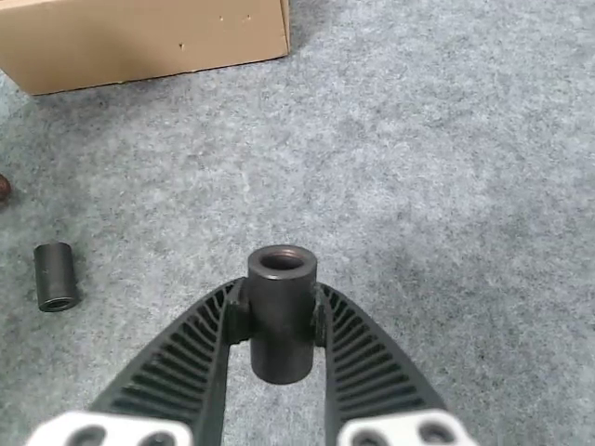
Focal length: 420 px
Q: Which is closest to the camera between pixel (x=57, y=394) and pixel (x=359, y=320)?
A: pixel (x=359, y=320)
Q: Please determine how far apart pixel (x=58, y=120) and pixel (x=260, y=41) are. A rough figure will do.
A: 0.14 m
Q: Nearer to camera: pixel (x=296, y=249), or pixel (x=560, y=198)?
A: pixel (x=296, y=249)
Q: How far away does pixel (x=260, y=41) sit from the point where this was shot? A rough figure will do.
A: 0.27 m
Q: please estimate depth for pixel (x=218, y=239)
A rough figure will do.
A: 0.24 m
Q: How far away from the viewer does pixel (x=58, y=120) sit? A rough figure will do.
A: 0.28 m
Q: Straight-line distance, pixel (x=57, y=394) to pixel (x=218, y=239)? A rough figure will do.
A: 0.11 m
